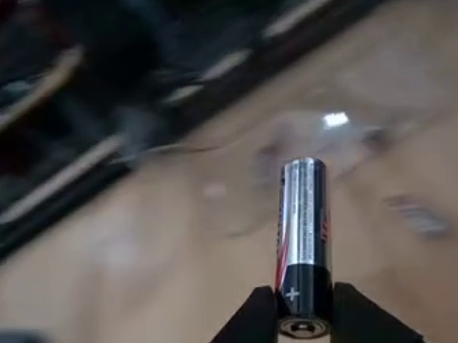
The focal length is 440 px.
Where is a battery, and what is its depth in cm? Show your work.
Position in the image: (303, 279)
Endpoints: (278, 248), (329, 248)
Span in pixels = 329 − 278 = 51 px
Physical span ≈ 1.2 cm
Distance from the camera = focal length × physical span / span in pixels = 440 × 1.2 / 51 = 10.4 cm
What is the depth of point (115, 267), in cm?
45.6
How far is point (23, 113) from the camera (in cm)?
233.3
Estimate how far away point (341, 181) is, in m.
0.345
